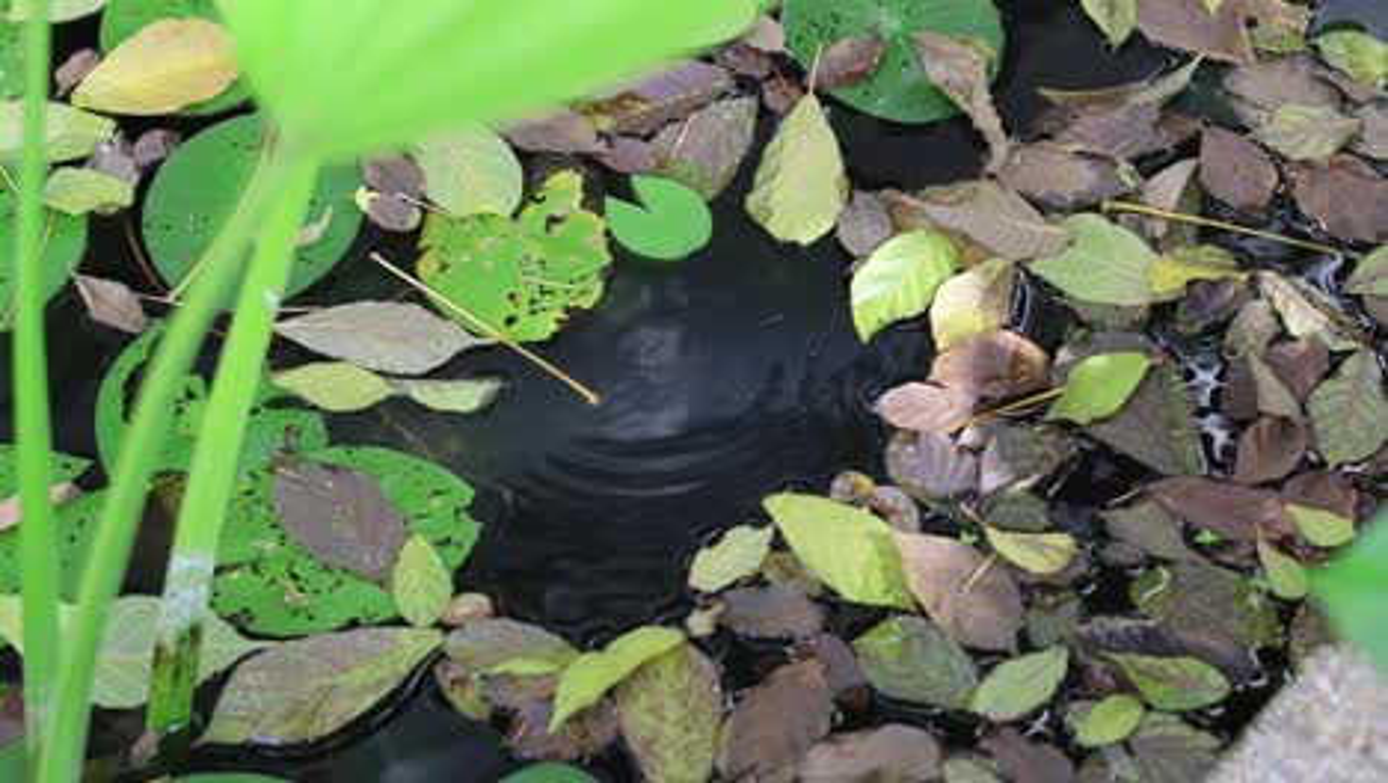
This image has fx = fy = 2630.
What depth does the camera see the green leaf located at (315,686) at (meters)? Approx. 0.994m.
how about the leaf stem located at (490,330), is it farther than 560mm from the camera Yep.
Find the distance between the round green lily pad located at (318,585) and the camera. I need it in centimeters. Approx. 102.3cm.
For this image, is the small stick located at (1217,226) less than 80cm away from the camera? Nope.
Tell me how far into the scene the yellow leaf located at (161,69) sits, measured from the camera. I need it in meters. Approx. 1.165m.
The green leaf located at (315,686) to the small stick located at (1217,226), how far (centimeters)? Approx. 44.5cm.
